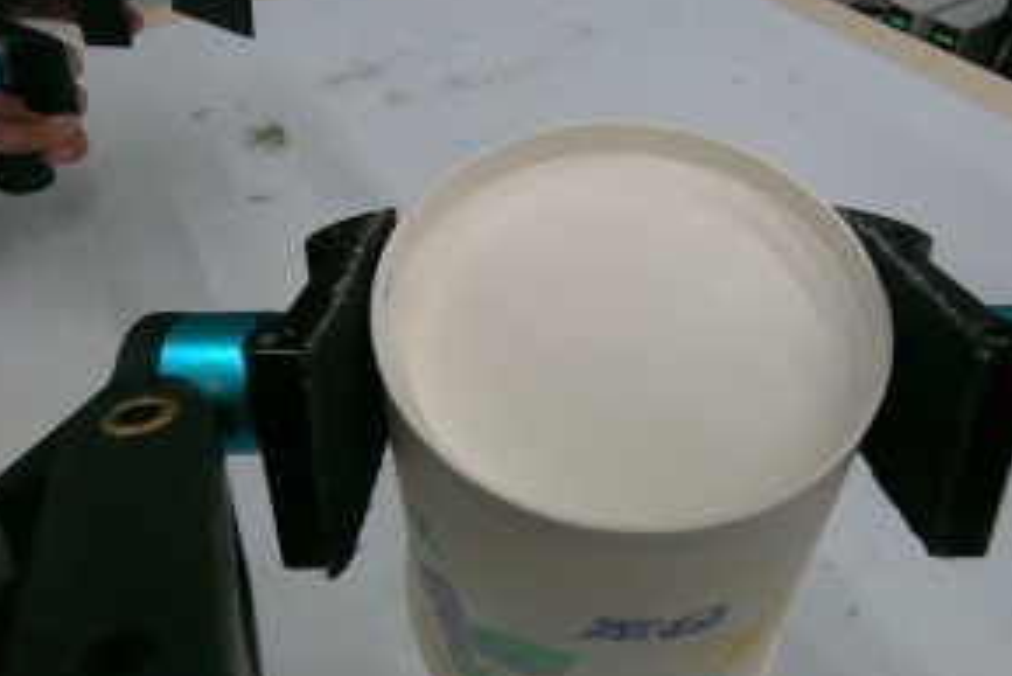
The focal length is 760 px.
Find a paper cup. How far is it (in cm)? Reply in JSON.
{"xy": [635, 309], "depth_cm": 8.9}
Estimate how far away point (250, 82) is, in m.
0.447
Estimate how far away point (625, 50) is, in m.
0.468
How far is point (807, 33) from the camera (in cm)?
48.0
